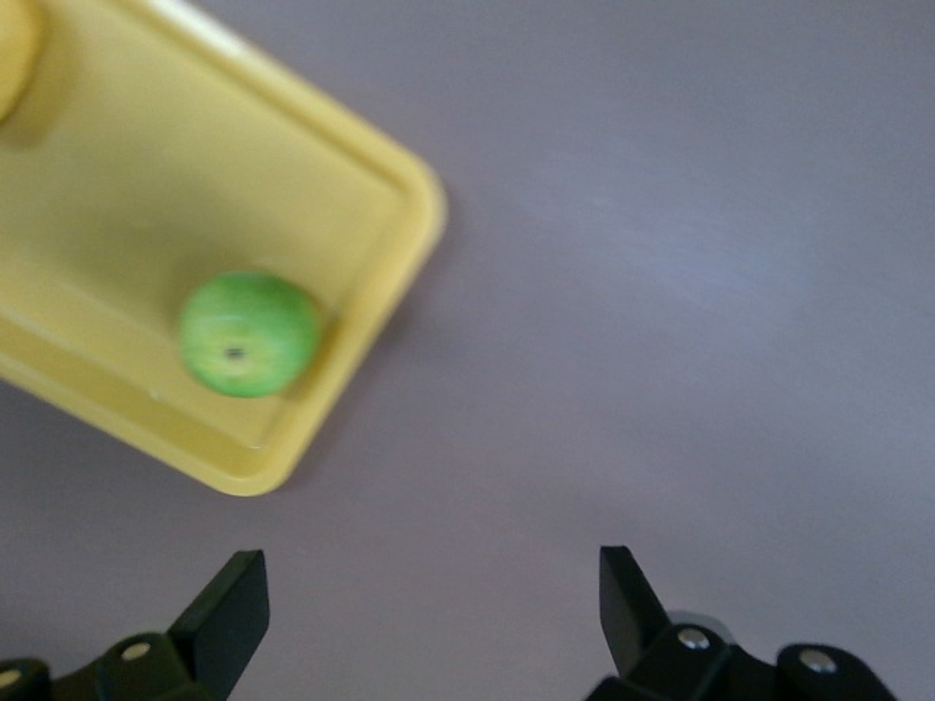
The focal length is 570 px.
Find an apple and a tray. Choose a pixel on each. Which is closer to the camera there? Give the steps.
Apple: at (250, 333), depth ≈ 31.6 cm
Tray: at (162, 175), depth ≈ 36.0 cm
Depths: 31.6 < 36.0
Answer: apple
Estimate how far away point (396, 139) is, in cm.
35.8
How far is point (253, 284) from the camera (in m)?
0.332
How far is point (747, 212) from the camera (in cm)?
37.3
